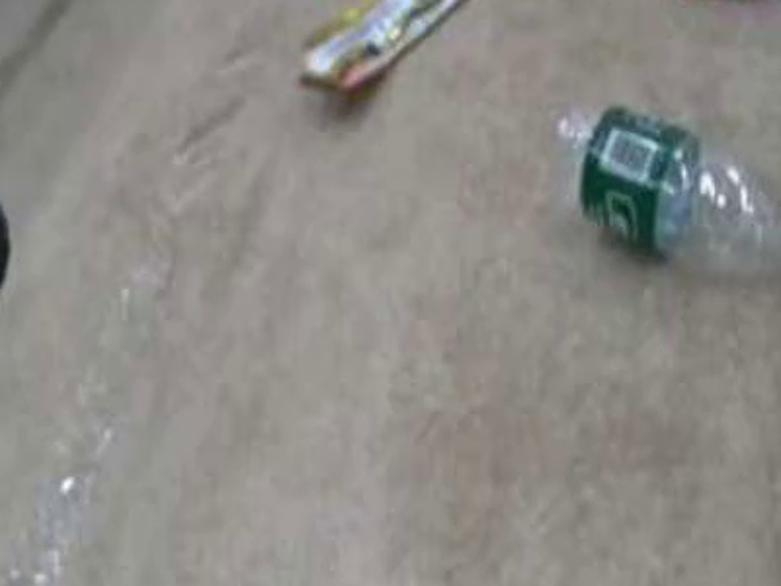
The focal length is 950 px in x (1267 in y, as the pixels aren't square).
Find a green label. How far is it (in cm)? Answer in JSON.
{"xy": [631, 157], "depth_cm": 58.4}
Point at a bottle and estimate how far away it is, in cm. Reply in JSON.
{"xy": [678, 200], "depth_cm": 57.2}
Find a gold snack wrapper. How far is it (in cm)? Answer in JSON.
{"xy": [364, 40], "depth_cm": 86.6}
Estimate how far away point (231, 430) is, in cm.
64.1
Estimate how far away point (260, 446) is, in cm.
62.2
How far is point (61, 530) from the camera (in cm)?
63.3
